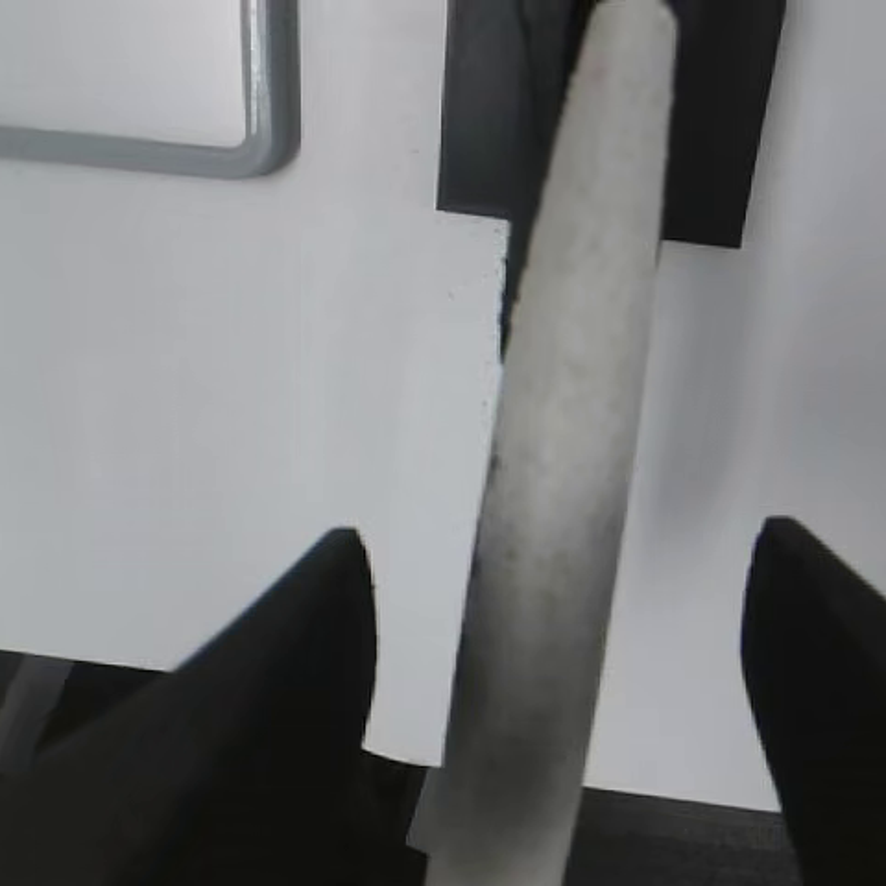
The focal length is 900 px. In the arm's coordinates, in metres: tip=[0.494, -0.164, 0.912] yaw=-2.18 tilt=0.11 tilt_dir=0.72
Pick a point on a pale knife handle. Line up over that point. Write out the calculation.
Pale knife handle: at (563, 425)
Going straight down, the gripper lands at: (561, 599)
Offset right in the picture: about 0.000 m
Offset up in the picture: about 0.031 m
Picture right, in the arm's axes = (cos(yaw), sin(yaw)) = (cos(-2.18), sin(-2.18)) = (-0.572, -0.820)
Picture up, in the arm's axes = (-sin(yaw), cos(yaw)) = (0.820, -0.572)
Move = offset right * picture right + offset up * picture up = 0.000 * (-0.572, -0.820) + 0.031 * (0.820, -0.572) = (0.025, -0.018) m
Target = tip + move = (0.494, -0.164) + (0.025, -0.018) = (0.519, -0.182) m
Length of the move = sqrt(0.025^2 + (-0.018)^2) = 0.031 m
Lined up to begin with (within 0.02 m)? 0.031 >= 0.02, so no
